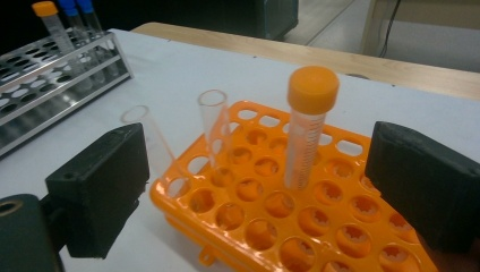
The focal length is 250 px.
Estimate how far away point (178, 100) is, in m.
0.336
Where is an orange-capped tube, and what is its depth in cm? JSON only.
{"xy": [314, 83], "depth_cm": 10.1}
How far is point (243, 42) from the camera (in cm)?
48.9
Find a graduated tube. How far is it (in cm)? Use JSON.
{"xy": [212, 99], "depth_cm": 13.1}
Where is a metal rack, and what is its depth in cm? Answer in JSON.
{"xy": [42, 94], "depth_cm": 30.4}
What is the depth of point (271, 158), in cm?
18.2
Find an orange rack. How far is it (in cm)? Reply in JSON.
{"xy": [324, 228], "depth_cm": 14.2}
